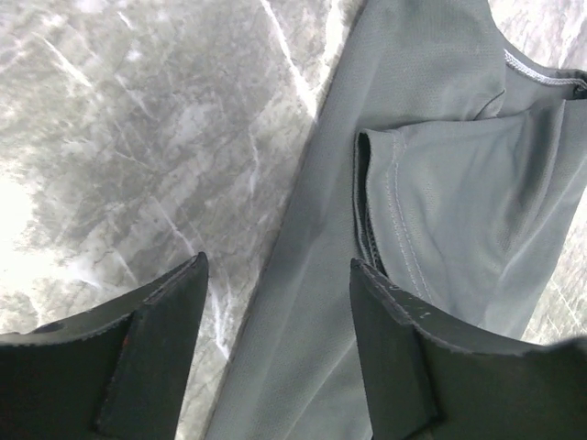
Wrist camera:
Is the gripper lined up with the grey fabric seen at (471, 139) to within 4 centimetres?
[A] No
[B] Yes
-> [A]
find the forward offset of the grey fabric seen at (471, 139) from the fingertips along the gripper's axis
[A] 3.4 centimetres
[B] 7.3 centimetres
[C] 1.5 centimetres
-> [B]
